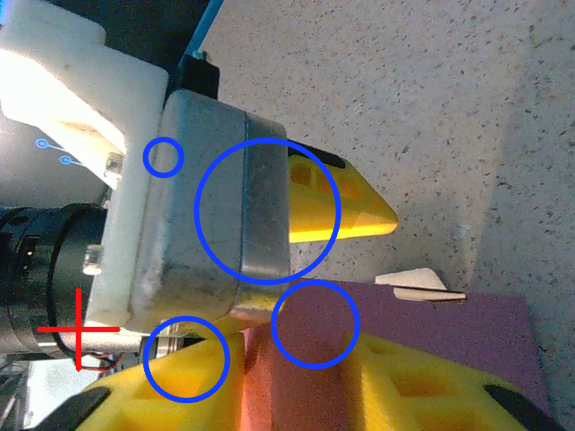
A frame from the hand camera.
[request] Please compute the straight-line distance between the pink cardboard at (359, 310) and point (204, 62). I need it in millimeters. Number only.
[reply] 77
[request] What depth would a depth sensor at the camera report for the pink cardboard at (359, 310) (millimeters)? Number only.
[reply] 101
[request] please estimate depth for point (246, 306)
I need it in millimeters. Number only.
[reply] 58
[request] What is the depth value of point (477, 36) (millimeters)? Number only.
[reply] 202
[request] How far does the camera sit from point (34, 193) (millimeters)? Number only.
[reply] 617
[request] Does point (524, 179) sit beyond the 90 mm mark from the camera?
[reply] yes
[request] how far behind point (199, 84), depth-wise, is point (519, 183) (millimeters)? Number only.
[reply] 94
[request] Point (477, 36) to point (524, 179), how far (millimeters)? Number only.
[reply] 93
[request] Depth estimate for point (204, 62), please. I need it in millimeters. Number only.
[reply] 80
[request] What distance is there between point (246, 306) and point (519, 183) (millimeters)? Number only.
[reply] 168
